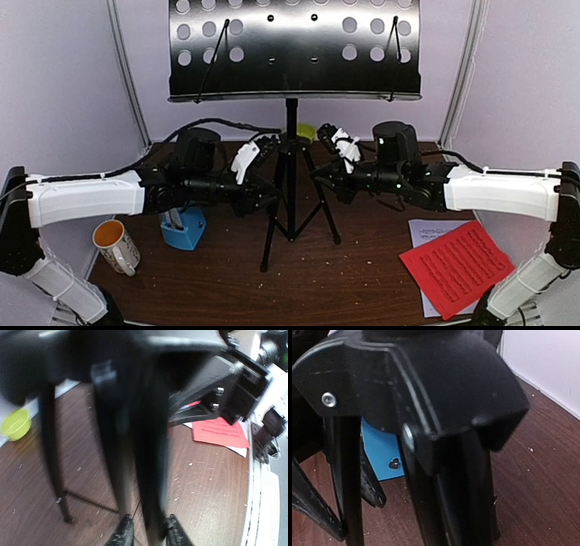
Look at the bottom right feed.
the tripod hub at (414, 370) camera depth (cm): 5
distant one of the spot at (540, 470), the spot at (304, 476): spot at (540, 470)
the spot at (500, 460) depth value (cm): 45
camera-to-spot at (320, 367) distance (cm): 7
line length the spot at (320, 367) to the tripod hub at (414, 370) (cm): 4
the spot at (374, 400) camera distance (cm): 7
the spot at (307, 540) or the spot at (330, 530) farther away: spot at (307, 540)
